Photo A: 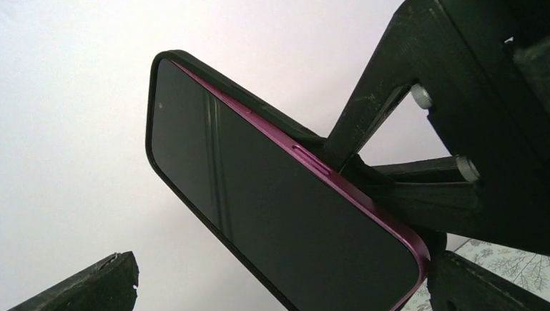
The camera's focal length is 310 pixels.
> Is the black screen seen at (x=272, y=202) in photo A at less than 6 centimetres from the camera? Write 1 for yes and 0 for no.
0
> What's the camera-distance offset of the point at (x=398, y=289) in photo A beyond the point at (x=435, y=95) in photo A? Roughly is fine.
3 centimetres
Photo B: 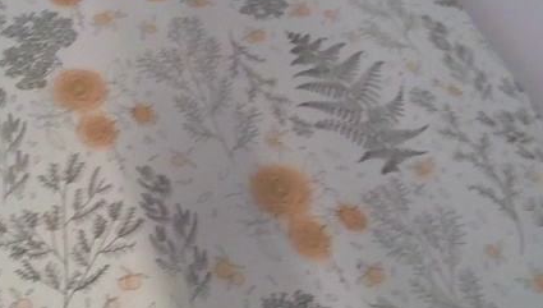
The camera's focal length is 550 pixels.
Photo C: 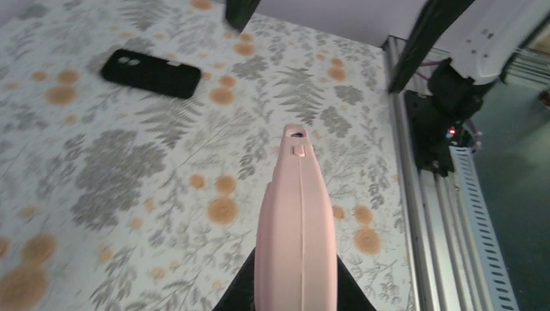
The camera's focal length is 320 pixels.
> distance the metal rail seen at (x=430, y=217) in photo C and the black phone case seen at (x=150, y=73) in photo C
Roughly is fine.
51 centimetres
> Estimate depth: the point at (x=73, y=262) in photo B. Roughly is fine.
34 centimetres
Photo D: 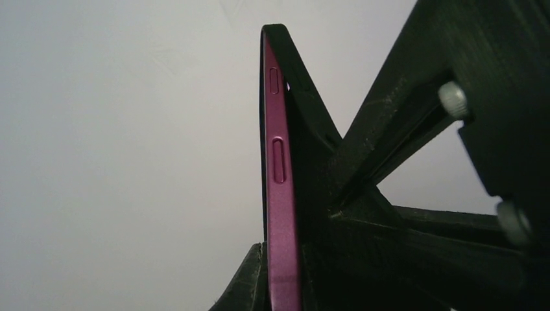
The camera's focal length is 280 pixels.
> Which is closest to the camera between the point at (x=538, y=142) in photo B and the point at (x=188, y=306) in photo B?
the point at (x=188, y=306) in photo B
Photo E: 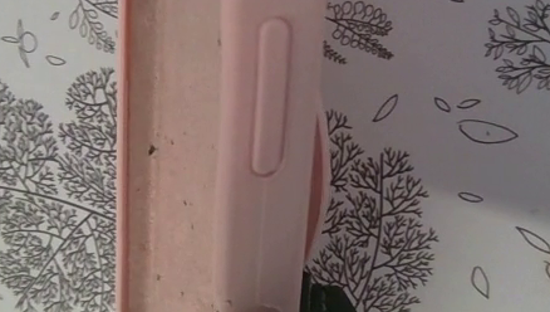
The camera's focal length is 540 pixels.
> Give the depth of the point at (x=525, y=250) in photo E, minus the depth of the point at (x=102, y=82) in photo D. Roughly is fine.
-34 centimetres
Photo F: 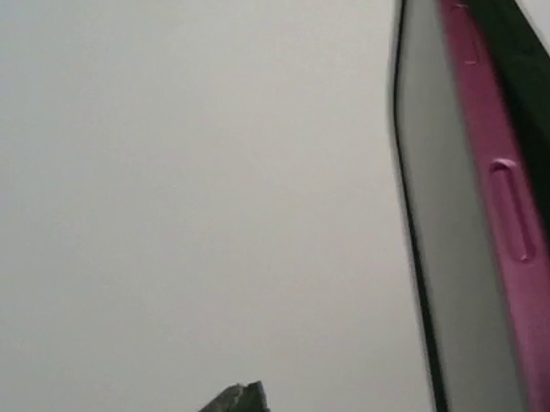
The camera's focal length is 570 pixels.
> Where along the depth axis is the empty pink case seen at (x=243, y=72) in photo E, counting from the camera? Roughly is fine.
5 centimetres
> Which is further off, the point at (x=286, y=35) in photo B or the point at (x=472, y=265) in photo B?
the point at (x=286, y=35) in photo B
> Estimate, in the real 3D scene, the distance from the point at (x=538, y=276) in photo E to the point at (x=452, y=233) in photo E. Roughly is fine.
2 centimetres
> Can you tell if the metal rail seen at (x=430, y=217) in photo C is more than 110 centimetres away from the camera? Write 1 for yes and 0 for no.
0
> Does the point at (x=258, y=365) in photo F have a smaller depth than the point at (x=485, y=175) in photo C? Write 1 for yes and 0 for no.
1
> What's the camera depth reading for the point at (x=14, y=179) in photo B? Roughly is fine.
36 centimetres
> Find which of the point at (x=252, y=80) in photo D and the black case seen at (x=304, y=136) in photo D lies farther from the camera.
the point at (x=252, y=80) in photo D
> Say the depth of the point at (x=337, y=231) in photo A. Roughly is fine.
11 centimetres
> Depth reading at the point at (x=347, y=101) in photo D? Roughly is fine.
45 centimetres
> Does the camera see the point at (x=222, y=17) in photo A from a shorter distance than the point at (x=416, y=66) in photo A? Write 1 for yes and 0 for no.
0
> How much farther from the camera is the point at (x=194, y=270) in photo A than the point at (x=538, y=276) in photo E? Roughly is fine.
33 centimetres
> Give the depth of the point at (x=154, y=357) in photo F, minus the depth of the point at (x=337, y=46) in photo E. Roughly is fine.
37 centimetres
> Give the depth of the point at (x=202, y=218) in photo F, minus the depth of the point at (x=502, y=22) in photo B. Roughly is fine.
-9 centimetres
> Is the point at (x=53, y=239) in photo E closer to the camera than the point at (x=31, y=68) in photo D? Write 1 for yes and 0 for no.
1
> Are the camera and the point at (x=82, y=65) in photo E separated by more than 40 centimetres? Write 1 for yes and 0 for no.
0
